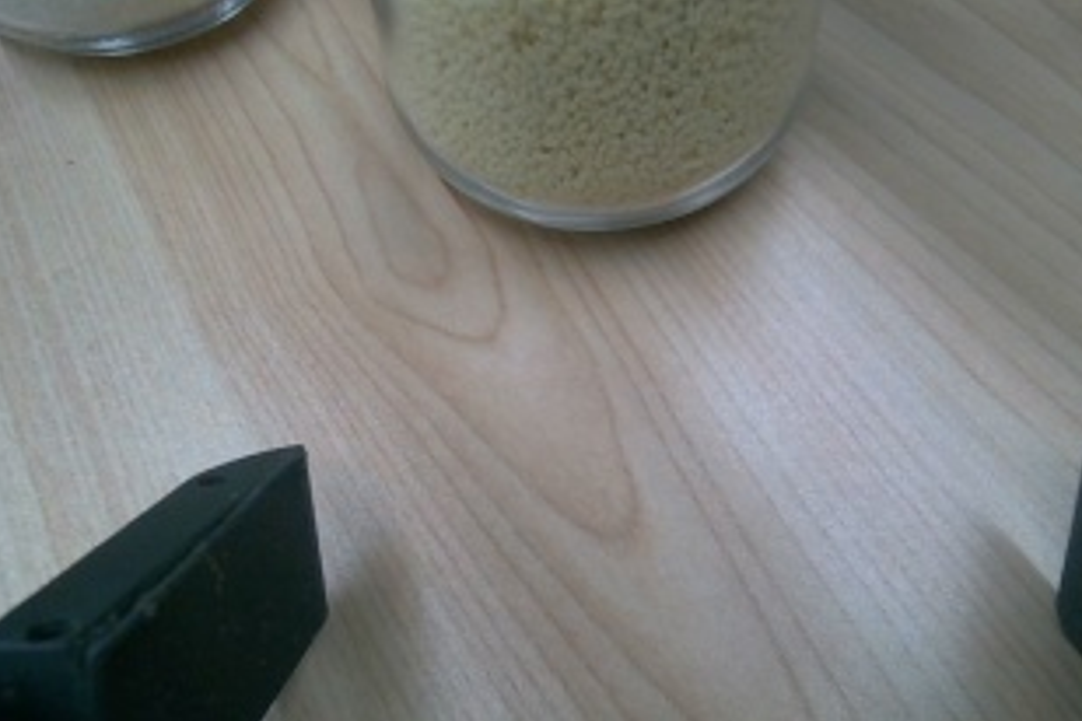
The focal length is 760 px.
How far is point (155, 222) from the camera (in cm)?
10.5
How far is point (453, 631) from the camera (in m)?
0.082
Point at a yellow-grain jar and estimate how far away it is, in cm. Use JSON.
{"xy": [600, 103], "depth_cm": 8.2}
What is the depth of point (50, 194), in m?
0.107
